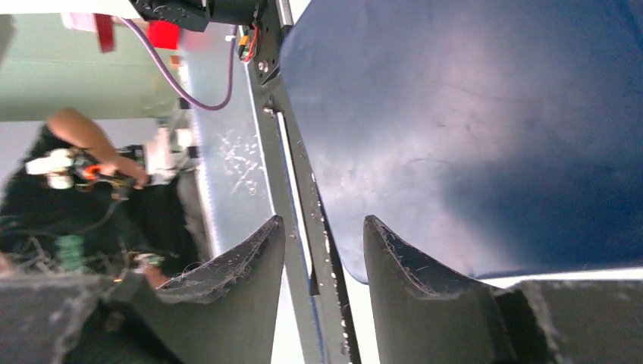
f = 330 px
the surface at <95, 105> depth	1.706 m.
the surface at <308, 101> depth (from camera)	0.229 m.
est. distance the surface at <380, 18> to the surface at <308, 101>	0.080 m.
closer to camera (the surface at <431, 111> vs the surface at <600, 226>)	The surface at <600, 226>.
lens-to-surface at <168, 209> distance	1.059 m.
